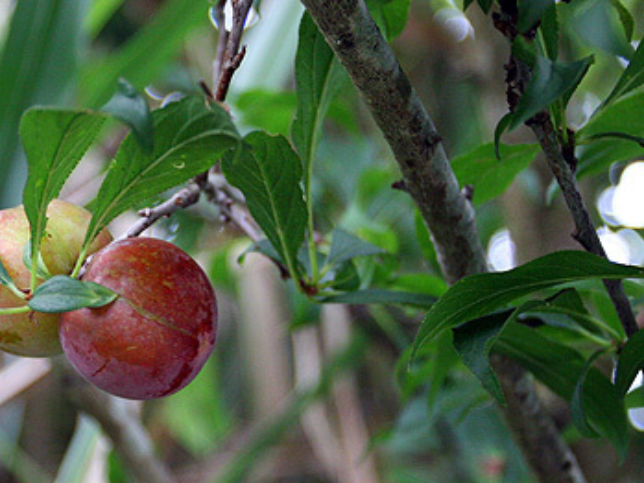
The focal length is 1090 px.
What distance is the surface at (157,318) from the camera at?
~27.9 cm
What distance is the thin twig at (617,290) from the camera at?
~28.4 cm
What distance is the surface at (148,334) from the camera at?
~27.8 cm
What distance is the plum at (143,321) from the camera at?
~27.8 cm
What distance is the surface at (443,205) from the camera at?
~29.0 cm
